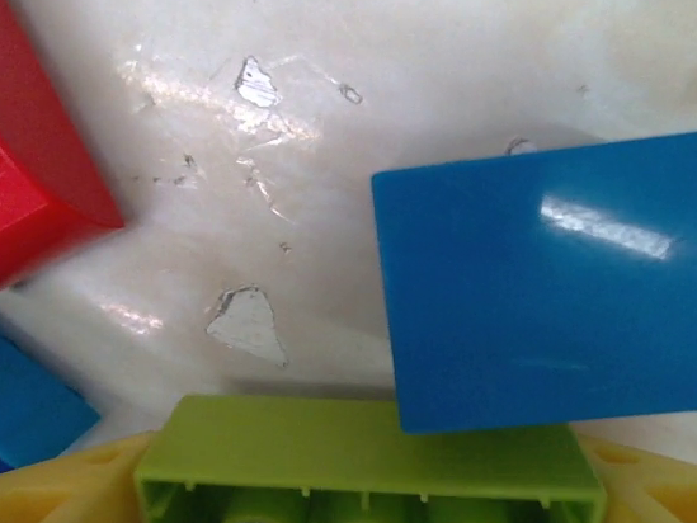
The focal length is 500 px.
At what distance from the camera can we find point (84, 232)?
3.19 inches

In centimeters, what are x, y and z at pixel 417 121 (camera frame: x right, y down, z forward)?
(1.1, -2.3, 8.3)

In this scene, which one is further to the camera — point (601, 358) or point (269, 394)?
point (269, 394)

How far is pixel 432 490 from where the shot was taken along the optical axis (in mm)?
68

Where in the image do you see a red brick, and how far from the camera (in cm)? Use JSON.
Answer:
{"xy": [5, 174], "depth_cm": 7.2}

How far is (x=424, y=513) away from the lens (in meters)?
0.08

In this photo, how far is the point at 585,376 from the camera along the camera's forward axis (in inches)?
2.36

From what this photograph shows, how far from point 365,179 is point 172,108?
0.04 metres

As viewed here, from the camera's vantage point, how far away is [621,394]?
2.36 inches

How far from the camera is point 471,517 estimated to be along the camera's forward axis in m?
0.07

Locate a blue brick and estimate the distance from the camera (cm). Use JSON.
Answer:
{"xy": [564, 283], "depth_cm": 5.9}

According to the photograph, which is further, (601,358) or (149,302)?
(149,302)

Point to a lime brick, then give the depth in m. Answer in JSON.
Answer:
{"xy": [367, 466], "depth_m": 0.072}

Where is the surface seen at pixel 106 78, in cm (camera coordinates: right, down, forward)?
(-4.2, -3.2, 8.7)

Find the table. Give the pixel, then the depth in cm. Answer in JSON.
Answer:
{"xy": [456, 60], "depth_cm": 8.0}

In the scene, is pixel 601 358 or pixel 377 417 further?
pixel 377 417

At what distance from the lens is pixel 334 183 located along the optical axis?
0.282 ft

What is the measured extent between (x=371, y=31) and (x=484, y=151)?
0.088 feet

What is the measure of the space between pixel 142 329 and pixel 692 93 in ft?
0.34

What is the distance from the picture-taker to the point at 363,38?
8.1 centimetres
